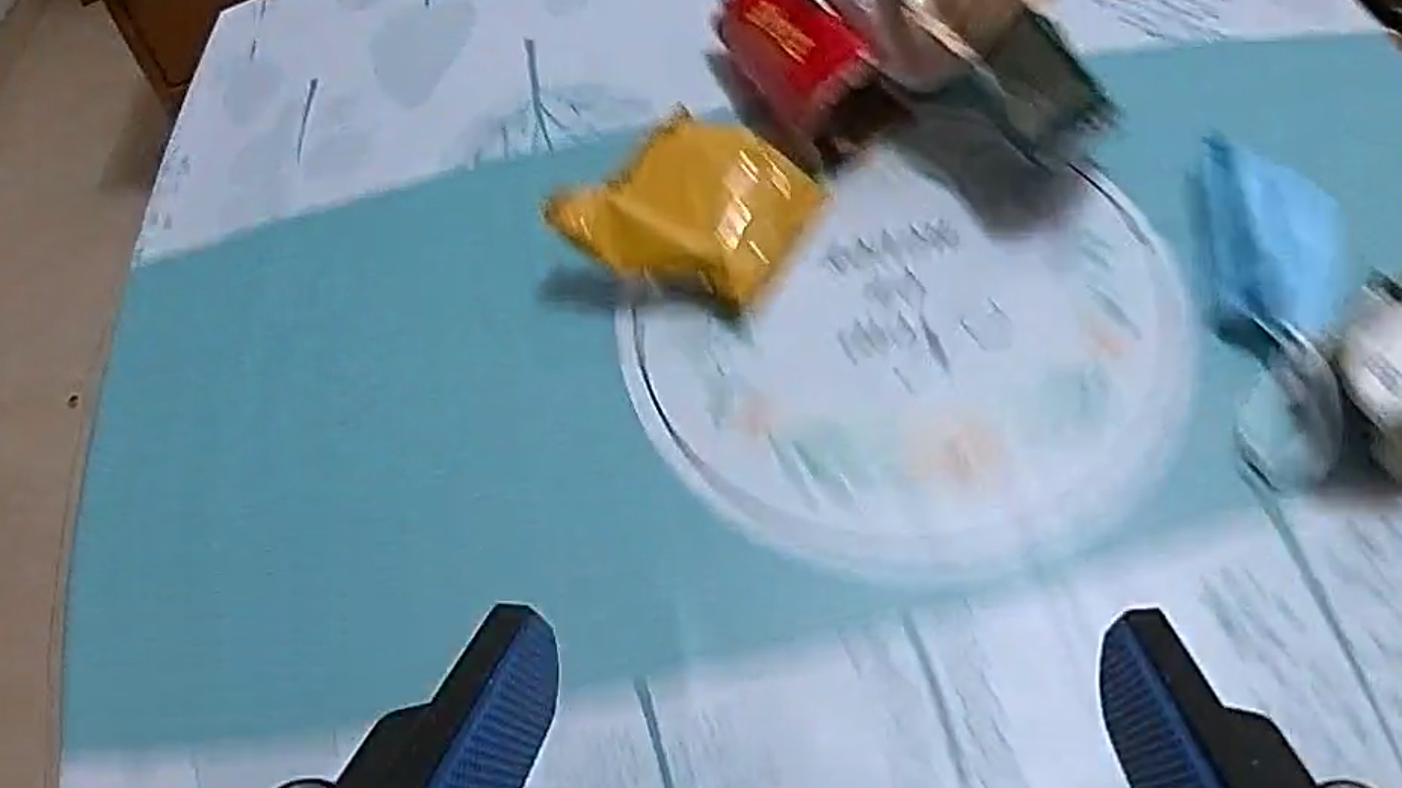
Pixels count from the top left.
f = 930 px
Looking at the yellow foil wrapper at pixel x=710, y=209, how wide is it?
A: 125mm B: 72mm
B
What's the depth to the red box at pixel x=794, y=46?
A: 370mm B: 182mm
A
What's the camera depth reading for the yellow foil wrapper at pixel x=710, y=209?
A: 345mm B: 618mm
A
